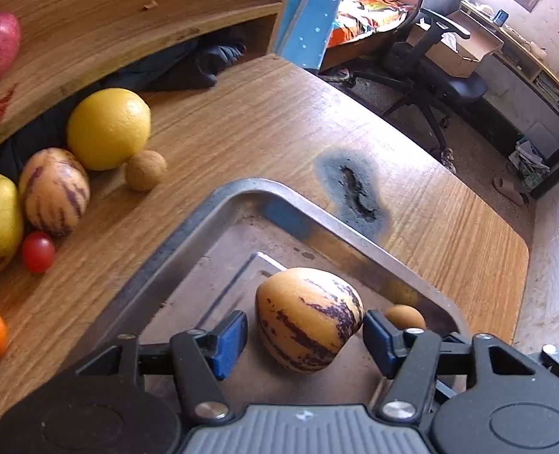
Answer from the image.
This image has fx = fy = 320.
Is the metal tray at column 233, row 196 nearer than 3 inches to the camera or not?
No

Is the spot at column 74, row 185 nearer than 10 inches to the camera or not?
Yes

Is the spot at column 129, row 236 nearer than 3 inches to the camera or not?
No

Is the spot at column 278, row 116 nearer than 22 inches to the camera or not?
Yes

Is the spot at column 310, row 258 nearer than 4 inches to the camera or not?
No

